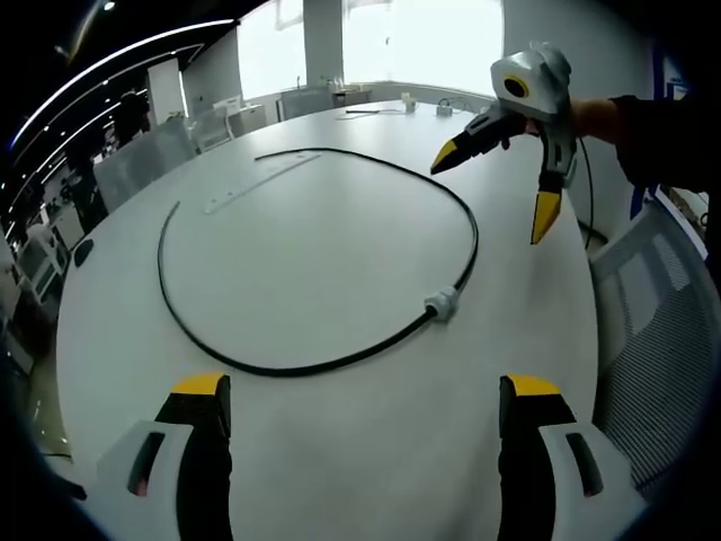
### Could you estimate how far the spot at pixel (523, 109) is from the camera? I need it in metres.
0.157

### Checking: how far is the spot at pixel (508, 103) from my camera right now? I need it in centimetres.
16.6

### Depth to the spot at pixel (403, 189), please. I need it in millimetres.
364

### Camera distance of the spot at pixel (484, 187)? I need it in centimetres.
38.5

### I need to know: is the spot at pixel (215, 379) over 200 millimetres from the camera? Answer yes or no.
no

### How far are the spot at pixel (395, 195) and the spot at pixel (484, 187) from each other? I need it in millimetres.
185

